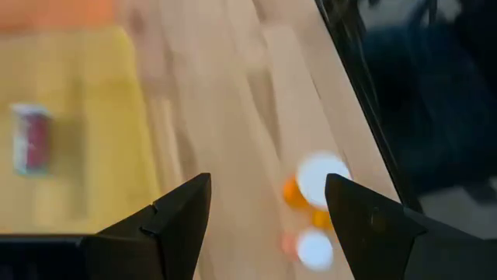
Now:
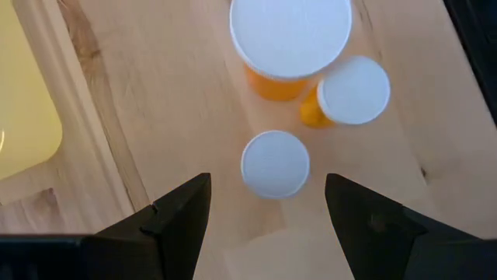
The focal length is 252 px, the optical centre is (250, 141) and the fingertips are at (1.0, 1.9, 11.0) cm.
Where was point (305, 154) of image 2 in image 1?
[327, 245]
